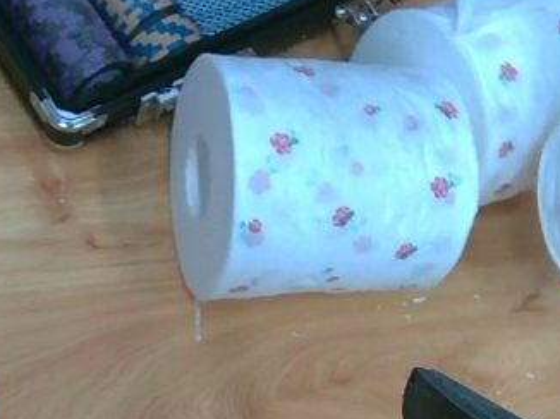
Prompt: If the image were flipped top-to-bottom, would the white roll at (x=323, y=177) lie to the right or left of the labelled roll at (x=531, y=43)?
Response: left

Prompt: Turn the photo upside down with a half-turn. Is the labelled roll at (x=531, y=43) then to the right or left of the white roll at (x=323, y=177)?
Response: left

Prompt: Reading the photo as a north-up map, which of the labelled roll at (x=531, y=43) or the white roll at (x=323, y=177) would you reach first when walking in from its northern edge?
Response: the labelled roll

